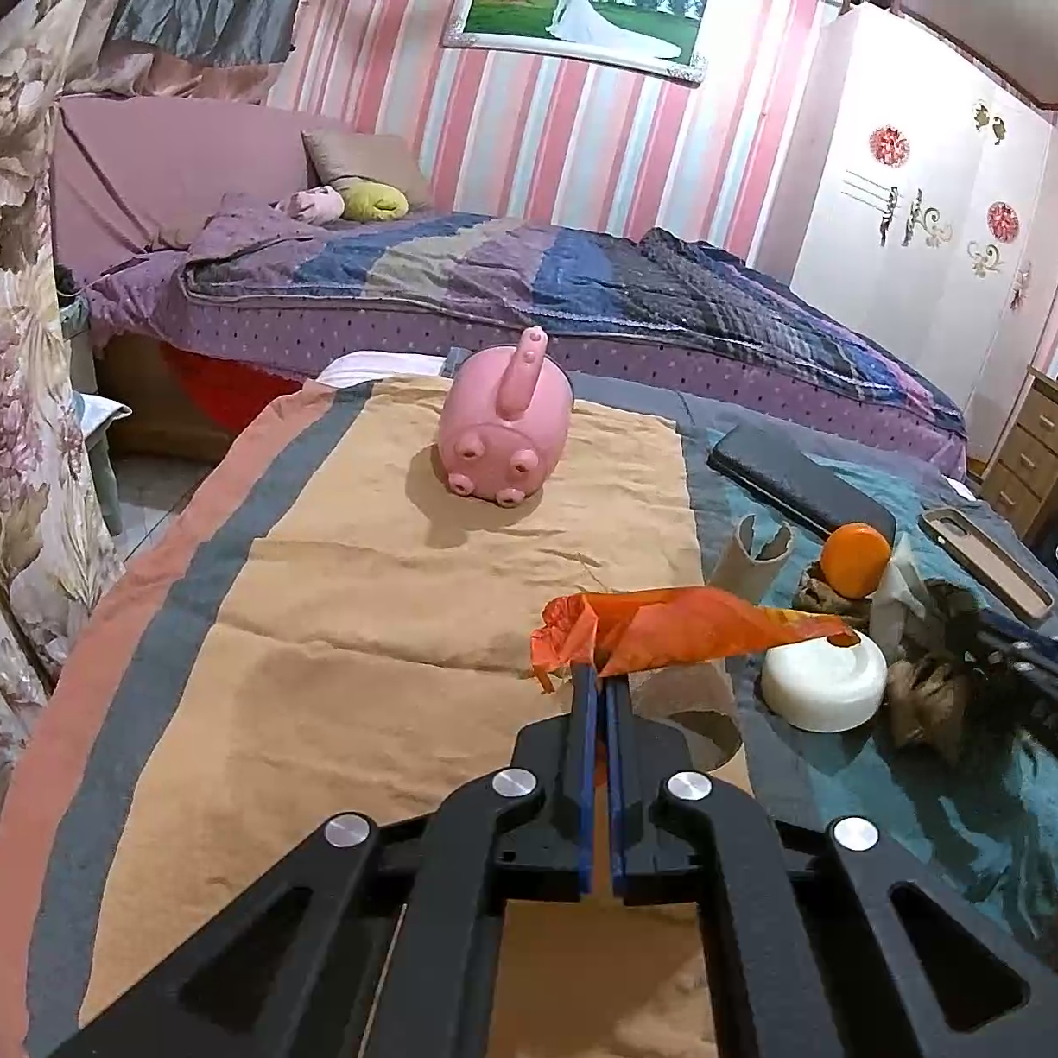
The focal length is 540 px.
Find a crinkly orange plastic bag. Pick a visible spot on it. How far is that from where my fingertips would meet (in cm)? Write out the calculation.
Where the fingertips would meet: pixel (597, 689), depth ≈ 13.1 cm
Crinkly orange plastic bag: pixel (621, 633), depth ≈ 12.2 cm
Ahead = object depth − fingertip depth = 12.2 − 13.1 = -0.9 cm
Right of the fingertips ≈ 0.5 cm
Down from the fingertips ≈ -1.6 cm
Total distance = √(ahead² + right² + down²) = √((-0.9)² + 0.5² + (-1.6)²) = 1.9 cm
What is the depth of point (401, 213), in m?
1.49
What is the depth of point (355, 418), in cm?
32.8
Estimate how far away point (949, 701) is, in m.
0.19
